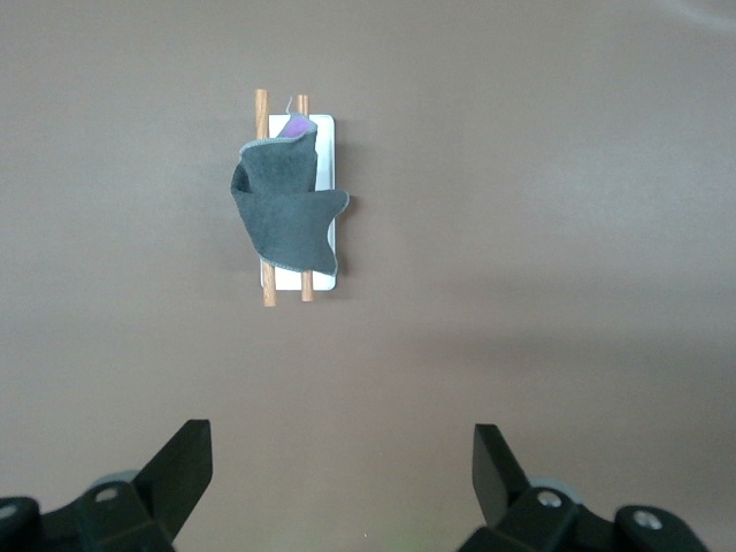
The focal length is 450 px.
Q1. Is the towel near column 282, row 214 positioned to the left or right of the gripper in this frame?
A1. left

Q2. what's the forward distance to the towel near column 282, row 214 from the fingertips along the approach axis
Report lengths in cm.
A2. 33.5

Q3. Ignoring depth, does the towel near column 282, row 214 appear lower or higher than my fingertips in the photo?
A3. higher

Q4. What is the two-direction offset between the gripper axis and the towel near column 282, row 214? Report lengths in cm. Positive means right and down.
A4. (-8.8, -10.6)

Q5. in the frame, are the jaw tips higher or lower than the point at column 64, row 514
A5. higher

